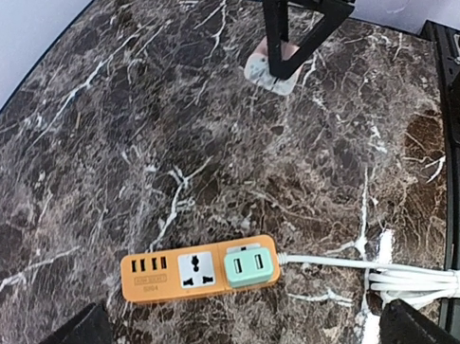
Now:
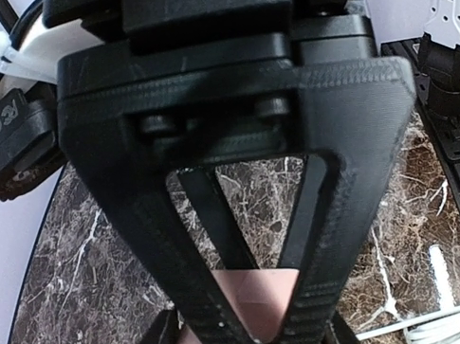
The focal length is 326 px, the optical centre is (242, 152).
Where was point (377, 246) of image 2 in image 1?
[366, 185]
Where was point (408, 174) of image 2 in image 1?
[413, 136]
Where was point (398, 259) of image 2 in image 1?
[381, 204]
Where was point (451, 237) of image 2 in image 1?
[433, 207]
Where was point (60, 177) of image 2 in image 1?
[72, 22]
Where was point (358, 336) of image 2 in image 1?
[322, 259]
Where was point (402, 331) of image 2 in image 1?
[364, 270]
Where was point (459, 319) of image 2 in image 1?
[419, 279]
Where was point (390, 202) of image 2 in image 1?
[389, 151]
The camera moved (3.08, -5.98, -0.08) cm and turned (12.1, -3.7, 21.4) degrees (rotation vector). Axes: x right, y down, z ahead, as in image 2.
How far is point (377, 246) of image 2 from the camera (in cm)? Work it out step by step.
Same point in image 1: (366, 185)
Lens distortion: too large to triangulate
Estimated depth ≈ 35.7 cm
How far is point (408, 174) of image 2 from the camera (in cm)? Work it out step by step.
Same point in image 1: (413, 136)
Lens distortion: too large to triangulate
Estimated depth ≈ 40.4 cm
